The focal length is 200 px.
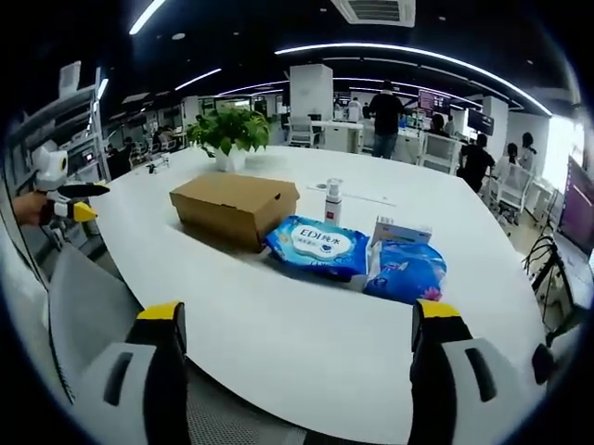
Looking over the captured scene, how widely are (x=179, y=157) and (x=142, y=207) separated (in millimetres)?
964

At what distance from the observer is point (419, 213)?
0.49 metres

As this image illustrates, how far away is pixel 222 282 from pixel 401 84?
7034 mm

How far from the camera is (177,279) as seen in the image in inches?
12.02

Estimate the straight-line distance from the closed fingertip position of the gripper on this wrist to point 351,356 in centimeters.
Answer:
14.9

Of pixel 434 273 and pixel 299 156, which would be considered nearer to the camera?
pixel 434 273

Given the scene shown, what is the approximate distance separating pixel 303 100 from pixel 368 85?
2397 mm

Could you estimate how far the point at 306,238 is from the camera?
353 mm

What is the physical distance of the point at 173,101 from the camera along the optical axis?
482.2 centimetres

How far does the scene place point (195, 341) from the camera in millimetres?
207

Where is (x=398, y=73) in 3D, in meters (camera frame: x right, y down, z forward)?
(3.067, -4.426, 4.111)

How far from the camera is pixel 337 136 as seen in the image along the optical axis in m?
3.03

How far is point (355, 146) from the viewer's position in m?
3.26

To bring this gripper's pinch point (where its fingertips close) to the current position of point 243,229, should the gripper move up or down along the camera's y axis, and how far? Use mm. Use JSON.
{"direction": "up", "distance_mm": 36}

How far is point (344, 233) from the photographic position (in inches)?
14.31

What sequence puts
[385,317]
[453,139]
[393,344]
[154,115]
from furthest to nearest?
[154,115] → [453,139] → [385,317] → [393,344]

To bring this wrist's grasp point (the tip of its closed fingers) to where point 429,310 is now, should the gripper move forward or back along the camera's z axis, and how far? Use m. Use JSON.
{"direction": "back", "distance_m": 0.047}

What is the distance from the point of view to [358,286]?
11.65 inches

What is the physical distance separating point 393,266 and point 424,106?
333.5 centimetres

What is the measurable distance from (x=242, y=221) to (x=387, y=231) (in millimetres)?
275

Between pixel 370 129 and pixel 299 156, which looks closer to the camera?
pixel 299 156

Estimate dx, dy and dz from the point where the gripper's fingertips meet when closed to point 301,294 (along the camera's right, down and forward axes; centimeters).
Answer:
(-0.6, 6.2, 16.2)

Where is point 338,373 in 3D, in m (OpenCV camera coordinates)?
(0.049, 0.186, 0.178)

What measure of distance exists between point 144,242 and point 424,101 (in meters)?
3.62

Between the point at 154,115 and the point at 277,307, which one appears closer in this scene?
the point at 277,307

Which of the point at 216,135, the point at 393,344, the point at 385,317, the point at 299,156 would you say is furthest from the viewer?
the point at 299,156

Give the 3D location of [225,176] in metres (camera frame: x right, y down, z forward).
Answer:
(-0.196, -0.117, 0.503)
